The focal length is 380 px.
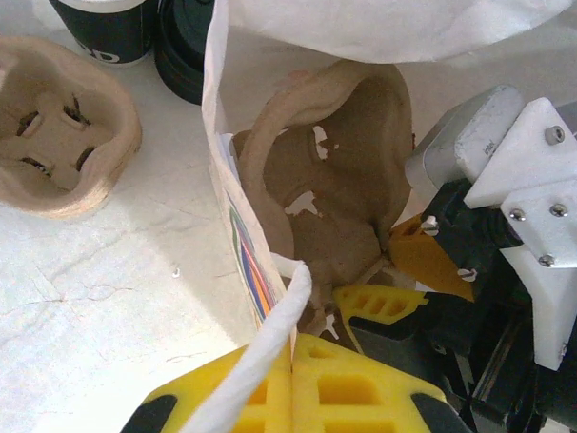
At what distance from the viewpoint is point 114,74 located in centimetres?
31.8

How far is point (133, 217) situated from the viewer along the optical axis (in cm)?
31.2

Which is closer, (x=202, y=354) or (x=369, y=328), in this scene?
(x=369, y=328)

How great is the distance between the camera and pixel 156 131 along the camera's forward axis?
32.4 cm

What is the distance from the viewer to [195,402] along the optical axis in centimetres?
6.2

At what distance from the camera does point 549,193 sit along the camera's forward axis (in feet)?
0.293

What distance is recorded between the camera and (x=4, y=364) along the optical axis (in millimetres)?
275

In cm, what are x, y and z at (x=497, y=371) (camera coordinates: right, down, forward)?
(6.8, 5.0, 12.0)

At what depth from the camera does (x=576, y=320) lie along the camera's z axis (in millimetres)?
119

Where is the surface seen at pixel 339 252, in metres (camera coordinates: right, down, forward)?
(0.027, 0.019, 0.198)

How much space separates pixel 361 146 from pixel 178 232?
0.624 feet

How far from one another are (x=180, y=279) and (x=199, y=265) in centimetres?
1.9

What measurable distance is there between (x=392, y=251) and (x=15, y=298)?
0.278 metres

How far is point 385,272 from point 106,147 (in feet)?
0.646

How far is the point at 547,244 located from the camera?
0.095 metres

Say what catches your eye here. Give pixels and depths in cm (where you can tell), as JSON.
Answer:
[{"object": "brown pulp cup carrier", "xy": [342, 165], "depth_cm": 20.9}, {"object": "bag", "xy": [389, 22]}]

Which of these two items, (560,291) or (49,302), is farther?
(49,302)

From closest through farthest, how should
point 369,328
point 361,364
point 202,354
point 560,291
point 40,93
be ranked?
point 361,364
point 560,291
point 369,328
point 40,93
point 202,354
